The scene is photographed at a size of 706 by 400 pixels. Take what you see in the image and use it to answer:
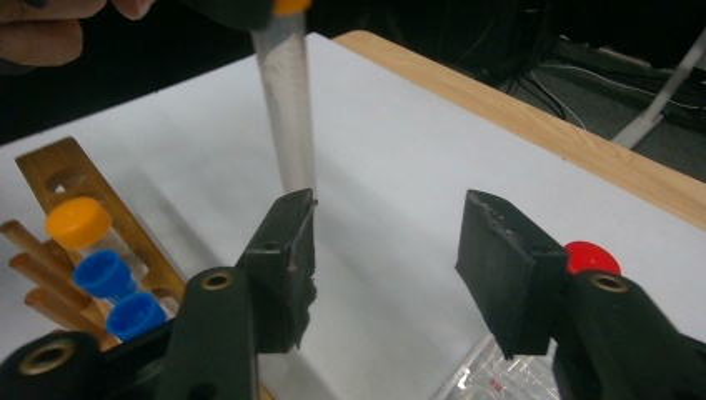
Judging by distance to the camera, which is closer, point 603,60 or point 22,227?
point 22,227

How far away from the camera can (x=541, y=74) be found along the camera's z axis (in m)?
1.729

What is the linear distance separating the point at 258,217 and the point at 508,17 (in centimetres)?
144.5

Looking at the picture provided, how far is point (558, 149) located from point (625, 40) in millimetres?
1877

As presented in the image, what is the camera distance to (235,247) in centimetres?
29.1

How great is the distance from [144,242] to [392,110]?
30.4cm

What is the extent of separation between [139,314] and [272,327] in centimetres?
7.7

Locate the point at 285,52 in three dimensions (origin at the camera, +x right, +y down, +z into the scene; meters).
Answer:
(-0.020, -0.044, 0.109)

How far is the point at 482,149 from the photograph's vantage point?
0.372m

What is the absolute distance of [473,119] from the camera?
0.407 metres

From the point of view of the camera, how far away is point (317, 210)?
1.040ft

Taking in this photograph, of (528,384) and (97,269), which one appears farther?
(528,384)

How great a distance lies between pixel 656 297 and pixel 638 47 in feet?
6.671

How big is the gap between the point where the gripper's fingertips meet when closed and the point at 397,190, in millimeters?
223

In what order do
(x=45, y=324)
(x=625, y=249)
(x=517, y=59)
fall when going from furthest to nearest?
(x=517, y=59) → (x=625, y=249) → (x=45, y=324)

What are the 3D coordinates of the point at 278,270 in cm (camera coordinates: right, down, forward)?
(-1.4, 1.4, 7.1)

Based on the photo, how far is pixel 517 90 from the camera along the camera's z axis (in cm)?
163.0

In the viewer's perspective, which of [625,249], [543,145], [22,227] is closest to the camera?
[22,227]

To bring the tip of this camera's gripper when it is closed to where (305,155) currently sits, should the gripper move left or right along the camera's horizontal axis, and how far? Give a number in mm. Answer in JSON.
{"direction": "left", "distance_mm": 27}

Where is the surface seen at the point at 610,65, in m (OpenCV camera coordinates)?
(1.260, -0.653, 1.755)

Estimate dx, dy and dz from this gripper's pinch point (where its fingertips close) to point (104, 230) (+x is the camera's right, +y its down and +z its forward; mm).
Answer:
(-114, 7, 40)

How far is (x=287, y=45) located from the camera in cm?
10.7

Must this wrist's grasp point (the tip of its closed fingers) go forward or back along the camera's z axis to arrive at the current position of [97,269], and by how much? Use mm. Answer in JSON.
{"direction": "forward", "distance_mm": 26}

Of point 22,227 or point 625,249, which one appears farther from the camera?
point 625,249

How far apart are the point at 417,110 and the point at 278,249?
37.5cm

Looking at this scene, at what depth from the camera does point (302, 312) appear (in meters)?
0.083

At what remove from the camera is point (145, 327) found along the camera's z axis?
0.121 m
